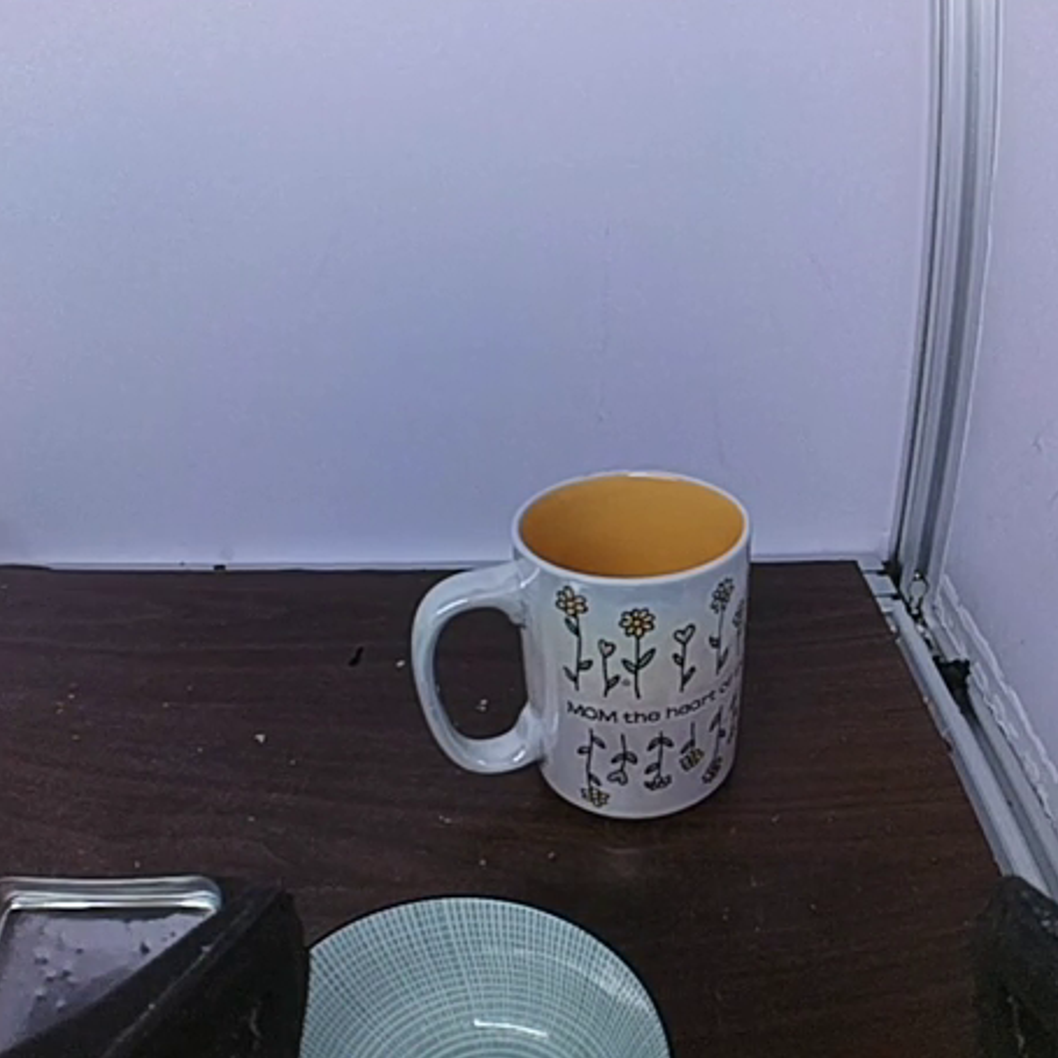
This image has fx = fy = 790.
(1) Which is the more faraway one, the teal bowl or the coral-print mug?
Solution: the coral-print mug
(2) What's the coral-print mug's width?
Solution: 118 millimeters
